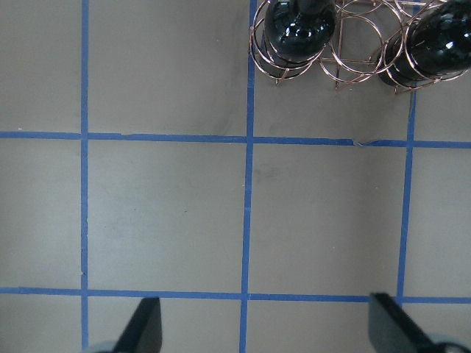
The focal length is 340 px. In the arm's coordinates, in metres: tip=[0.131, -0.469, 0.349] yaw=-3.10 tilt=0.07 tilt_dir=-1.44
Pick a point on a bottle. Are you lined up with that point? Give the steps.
Bottle: at (298, 26)
Spot straight below the gripper: (247, 210)
Error right in the picture ≈ 0.045 m
Error up in the picture ≈ 0.194 m
Picture right, in the arm's axes = (cos(yaw), sin(yaw)) = (cos(-3.10), sin(-3.10)) = (-0.999, -0.042)
Picture up, in the arm's axes = (-sin(yaw), cos(yaw)) = (0.042, -0.999)
Move = error right * picture right + error up * picture up = 0.045 * (-0.999, -0.042) + 0.194 * (0.042, -0.999) = (-0.037, -0.196) m
New position = tip + move = (0.131, -0.469) + (-0.037, -0.196) = (0.094, -0.665) m
Length of the move = sqrt((-0.037)^2 + (-0.196)^2) = 0.199 m
Lined up (within 0.02 m)? 0.199 >= 0.02, so no
